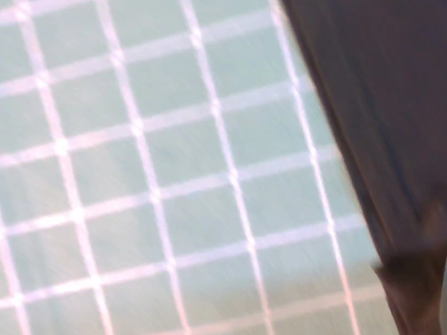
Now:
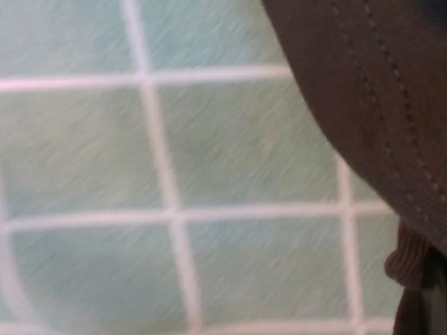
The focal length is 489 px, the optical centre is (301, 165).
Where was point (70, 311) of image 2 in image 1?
[211, 304]
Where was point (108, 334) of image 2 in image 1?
[231, 315]
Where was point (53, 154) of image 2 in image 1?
[203, 221]
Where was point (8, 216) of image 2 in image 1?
[182, 256]
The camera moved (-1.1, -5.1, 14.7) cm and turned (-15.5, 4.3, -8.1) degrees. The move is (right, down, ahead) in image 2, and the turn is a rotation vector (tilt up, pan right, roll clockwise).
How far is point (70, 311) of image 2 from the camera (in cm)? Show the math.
In image 1: (211, 304)
Lens distortion: small
With the camera's turn undone = (211, 304) rotated by (15.5, -4.3, 8.1) degrees = (167, 153)
Parallax in y = 153 - 311 = -158 px
Pixels from centre = 153 - 165 = -12 px
Depth = (focal length * move down - pixels from centre * move ahead) / parallax = (489 * (-5.1) - (-12) * 14.7) / (-158) = (-2493.9 - (-176.4)) / (-158) = -2317.5 / (-158) = 14.7 cm
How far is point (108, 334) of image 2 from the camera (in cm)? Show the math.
In image 1: (231, 315)
Lens distortion: small
With the camera's turn undone = (231, 315) rotated by (15.5, -4.3, 8.1) degrees = (186, 166)
Parallax in y = 166 - 334 = -168 px
Pixels from centre = 166 - 165 = 1 px
Depth = (focal length * move down - pixels from centre * move ahead) / parallax = (489 * (-5.1) - 1 * 14.7) / (-168) = (-2493.9 - 14.7) / (-168) = -2508.6 / (-168) = 14.9 cm
